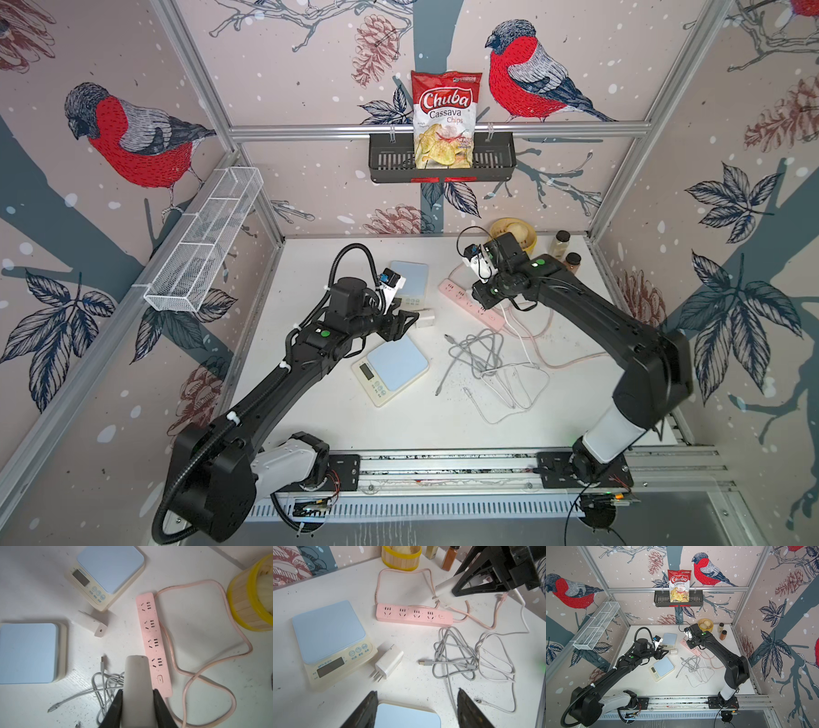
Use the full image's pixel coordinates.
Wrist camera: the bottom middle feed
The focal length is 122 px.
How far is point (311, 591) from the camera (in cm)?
36.3
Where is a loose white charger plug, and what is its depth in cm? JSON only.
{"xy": [389, 661], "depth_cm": 24.8}
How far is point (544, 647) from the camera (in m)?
0.438
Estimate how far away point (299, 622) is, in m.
0.274
